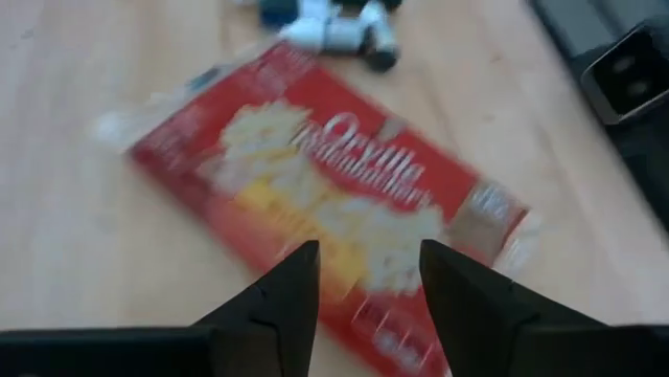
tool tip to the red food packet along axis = 2.0 inches
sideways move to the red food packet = left 1.2 inches
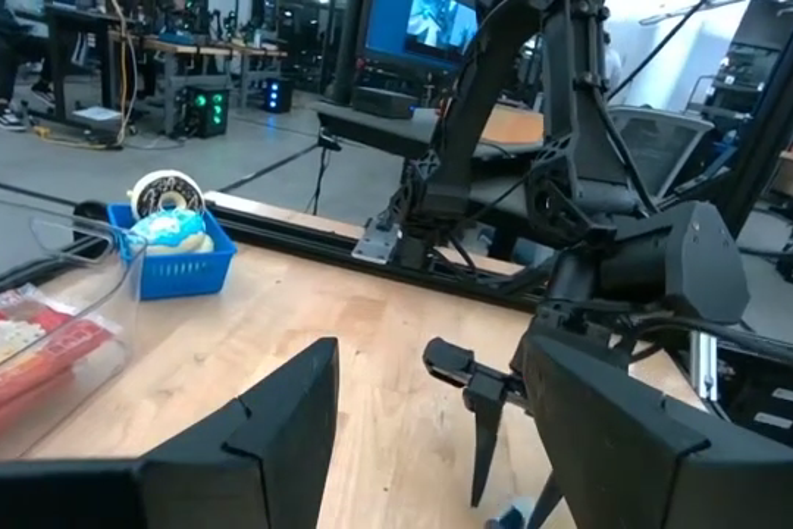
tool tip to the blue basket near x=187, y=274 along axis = 14.5 inches
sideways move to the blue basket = left 8.6 inches
